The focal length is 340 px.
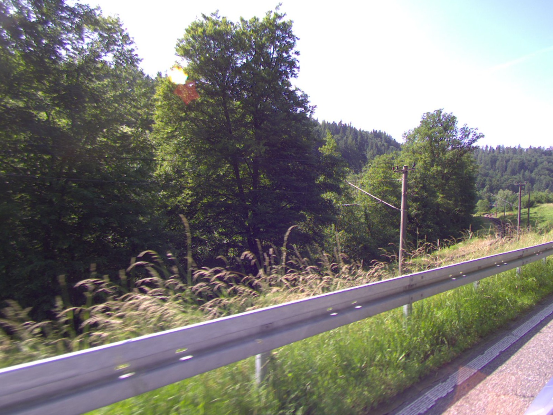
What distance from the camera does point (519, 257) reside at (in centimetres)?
607

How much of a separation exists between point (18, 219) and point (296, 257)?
60.4ft

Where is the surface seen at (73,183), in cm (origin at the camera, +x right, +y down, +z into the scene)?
(-1133, -131, 1965)

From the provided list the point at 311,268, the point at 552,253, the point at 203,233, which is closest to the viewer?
the point at 552,253

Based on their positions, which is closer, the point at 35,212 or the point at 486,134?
the point at 35,212

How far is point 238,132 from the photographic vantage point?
31.5 m

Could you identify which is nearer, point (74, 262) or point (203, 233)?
point (74, 262)

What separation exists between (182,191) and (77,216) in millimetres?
9468

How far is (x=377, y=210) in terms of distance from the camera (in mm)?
55844

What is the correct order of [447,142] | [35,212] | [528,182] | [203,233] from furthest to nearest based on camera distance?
[447,142] > [528,182] > [203,233] > [35,212]

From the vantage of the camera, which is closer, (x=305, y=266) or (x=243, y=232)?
(x=243, y=232)

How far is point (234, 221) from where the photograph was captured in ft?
95.1

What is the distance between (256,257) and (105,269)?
11605 millimetres

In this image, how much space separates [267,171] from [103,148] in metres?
13.9

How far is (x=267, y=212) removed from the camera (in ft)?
96.1

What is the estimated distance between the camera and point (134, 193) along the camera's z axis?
23.5 metres

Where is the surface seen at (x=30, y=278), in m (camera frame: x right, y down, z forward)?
(-12.01, 3.34, 17.39)

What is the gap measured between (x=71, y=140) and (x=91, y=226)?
580 centimetres

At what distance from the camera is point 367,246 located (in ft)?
143

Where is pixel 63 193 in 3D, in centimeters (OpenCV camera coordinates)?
(-1110, -73, 1837)

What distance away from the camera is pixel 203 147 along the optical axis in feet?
102

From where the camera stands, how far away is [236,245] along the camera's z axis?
94.6 feet

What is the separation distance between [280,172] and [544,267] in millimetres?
24556
